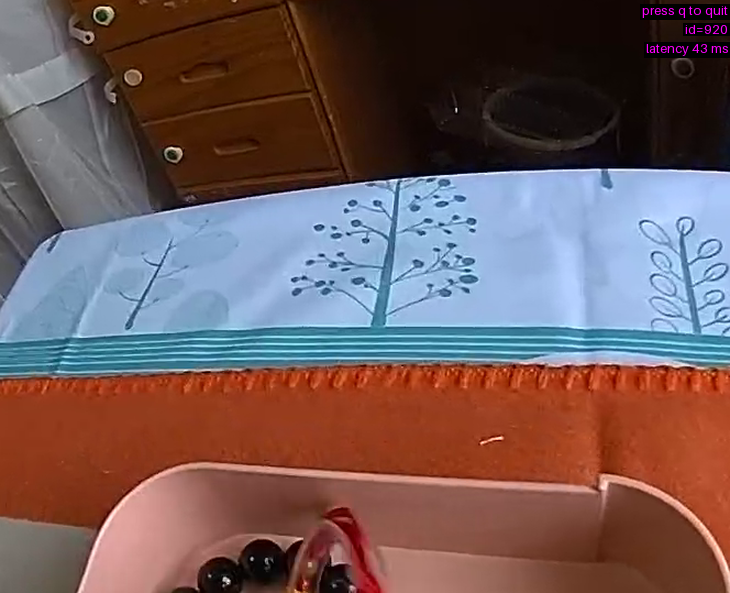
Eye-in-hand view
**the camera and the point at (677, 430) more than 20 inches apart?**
No.

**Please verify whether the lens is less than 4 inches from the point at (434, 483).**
No.

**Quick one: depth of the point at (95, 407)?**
11.2 inches.

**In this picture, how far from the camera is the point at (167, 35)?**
38.1 inches.

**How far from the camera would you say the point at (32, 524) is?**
9.8 inches.

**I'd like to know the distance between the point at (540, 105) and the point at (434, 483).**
43.1 inches.

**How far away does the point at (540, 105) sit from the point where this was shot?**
45.1 inches.

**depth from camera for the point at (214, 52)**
38.9 inches.

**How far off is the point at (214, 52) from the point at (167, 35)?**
3.1 inches.

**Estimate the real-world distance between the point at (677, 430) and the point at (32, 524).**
10.1 inches.

